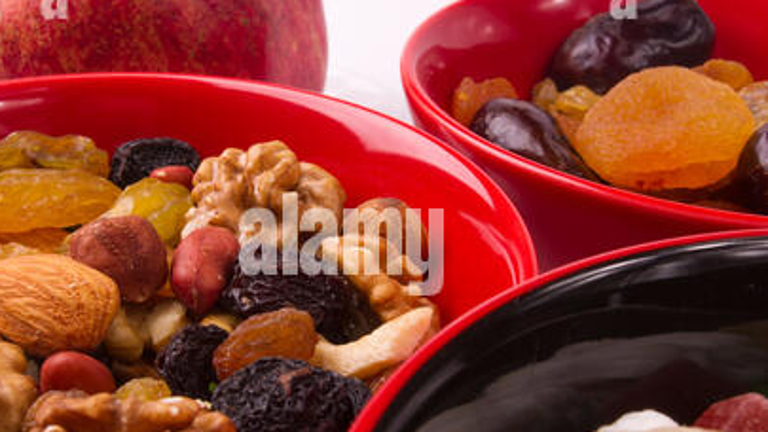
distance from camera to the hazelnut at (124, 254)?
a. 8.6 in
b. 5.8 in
a.
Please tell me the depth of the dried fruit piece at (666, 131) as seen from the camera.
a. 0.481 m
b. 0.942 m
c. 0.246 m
c.
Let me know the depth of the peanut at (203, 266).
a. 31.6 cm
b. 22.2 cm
b.
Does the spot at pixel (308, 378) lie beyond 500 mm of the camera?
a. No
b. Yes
a.
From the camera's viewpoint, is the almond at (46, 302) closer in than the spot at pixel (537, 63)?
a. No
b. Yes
b.
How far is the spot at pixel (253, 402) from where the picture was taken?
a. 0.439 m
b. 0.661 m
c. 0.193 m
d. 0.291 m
c.
